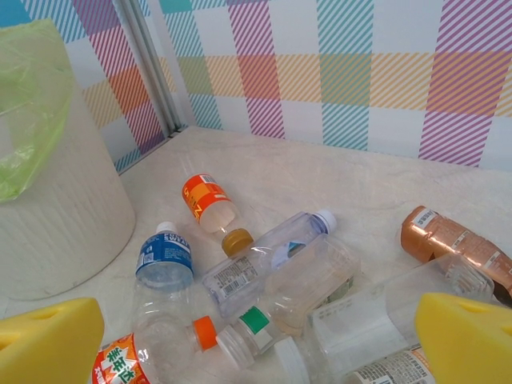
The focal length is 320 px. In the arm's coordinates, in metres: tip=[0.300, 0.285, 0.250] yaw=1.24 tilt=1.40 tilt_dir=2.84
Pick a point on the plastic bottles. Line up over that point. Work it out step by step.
Plastic bottles: at (264, 263)
Going straight down, the gripper lands: below the picture
Error right in the picture ≈ -0.022 m
Error up in the picture ≈ 0.183 m
Picture right, in the arm's axes = (cos(yaw), sin(yaw)) = (cos(1.24), sin(1.24)) = (0.325, 0.946)
Picture up, in the arm's axes = (-sin(yaw), cos(yaw)) = (-0.946, 0.325)
Move = error right · picture right + error up · picture up = -0.022 · (0.325, 0.946) + 0.183 · (-0.946, 0.325) = (-0.180, 0.039) m
New position = tip + move = (0.300, 0.285) + (-0.180, 0.039) = (0.120, 0.324) m
Length of the move = √((-0.180)² + 0.039²) = 0.184 m
Already lined up (within 0.02 m)? 0.184 ≥ 0.02, so no
